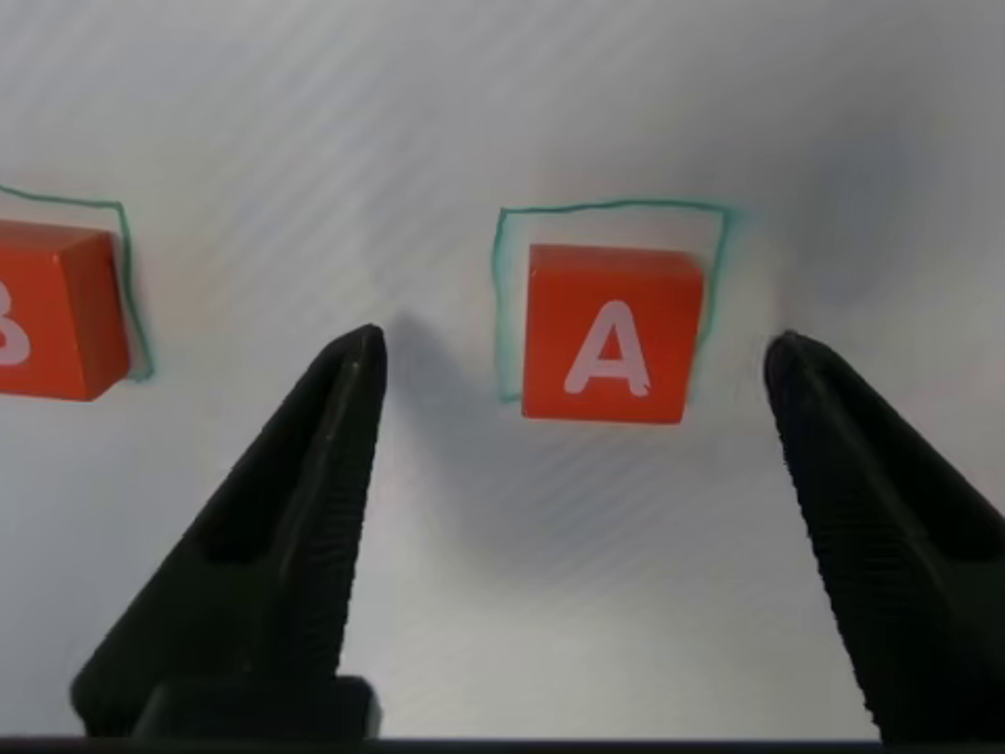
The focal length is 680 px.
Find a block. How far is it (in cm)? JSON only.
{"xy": [608, 331], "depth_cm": 11.8}
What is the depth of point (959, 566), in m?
0.07
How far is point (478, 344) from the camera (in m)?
0.13
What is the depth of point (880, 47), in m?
0.11
